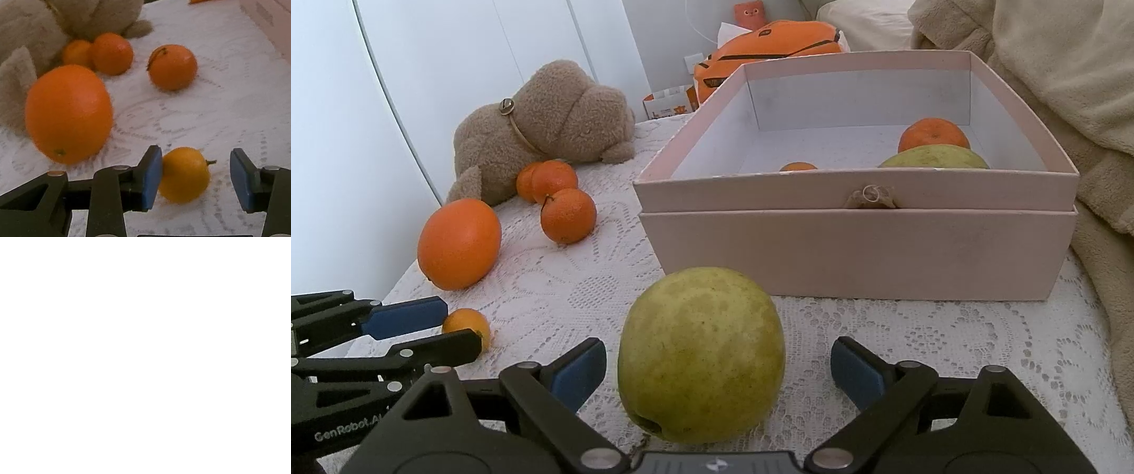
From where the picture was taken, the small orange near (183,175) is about 0.152 meters away.
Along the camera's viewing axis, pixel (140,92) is 0.275 meters out.
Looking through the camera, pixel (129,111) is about 0.259 meters away.
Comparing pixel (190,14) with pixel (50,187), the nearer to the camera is pixel (50,187).
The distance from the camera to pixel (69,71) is 0.216 meters.
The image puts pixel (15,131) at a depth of 0.267 meters.
